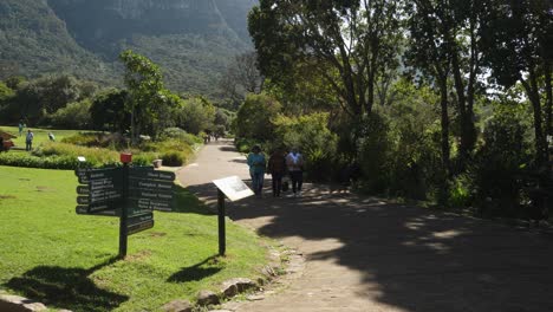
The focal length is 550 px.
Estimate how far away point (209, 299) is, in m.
6.027
